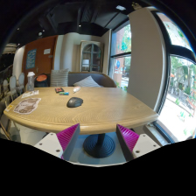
Measured in 3D, the distance from the white paper at (76, 89) to the light wooden table at (105, 112) is 0.40 m.
The depth of the white paper at (76, 89) is 0.70 m.
The range from the camera to the point at (103, 43) is 2.35 m.
Relative to the camera, the light wooden table at (105, 112) sits at a depth of 0.42 m.
The distance separating the dark computer mouse at (75, 101) and the point at (109, 53) is roughly 2.30 m.
Between the point at (46, 51) and the point at (79, 59), the distance is 1.58 m.
The z-distance from the camera to the dark computer mouse at (75, 101) is 0.44 m.
